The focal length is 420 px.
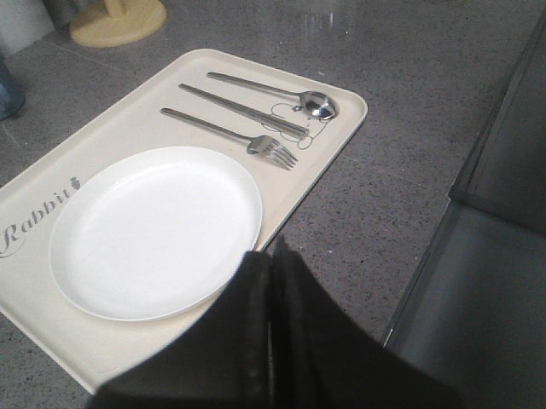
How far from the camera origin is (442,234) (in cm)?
37.3

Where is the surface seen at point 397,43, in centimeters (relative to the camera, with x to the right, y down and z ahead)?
(16.3, -18.7, 55.4)

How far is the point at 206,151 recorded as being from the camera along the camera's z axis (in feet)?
1.366

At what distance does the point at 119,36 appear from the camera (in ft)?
2.015

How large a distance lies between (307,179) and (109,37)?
402 millimetres

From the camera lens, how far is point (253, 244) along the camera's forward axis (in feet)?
1.150

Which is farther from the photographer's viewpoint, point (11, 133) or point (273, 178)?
point (11, 133)

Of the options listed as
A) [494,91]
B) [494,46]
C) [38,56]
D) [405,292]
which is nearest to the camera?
[405,292]

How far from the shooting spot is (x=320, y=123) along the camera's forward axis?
460 millimetres

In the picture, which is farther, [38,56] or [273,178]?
[38,56]

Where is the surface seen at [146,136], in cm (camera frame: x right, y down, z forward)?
(-14.3, -5.5, 47.1)

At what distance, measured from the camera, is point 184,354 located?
6.7 centimetres

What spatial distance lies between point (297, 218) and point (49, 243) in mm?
225

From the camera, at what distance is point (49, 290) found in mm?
346

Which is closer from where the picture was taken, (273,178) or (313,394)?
(313,394)

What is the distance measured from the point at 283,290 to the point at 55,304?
12.08 inches

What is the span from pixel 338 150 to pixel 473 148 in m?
0.136

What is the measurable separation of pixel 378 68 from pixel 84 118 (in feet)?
1.195

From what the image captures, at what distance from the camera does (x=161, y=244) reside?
1.204 ft

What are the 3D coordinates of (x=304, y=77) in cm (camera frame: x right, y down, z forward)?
(3.8, -13.6, 52.4)

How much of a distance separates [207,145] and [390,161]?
19.2 centimetres

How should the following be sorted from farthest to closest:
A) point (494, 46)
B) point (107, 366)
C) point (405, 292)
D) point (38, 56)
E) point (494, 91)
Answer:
point (38, 56) → point (494, 46) → point (494, 91) → point (405, 292) → point (107, 366)

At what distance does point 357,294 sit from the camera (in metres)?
0.327
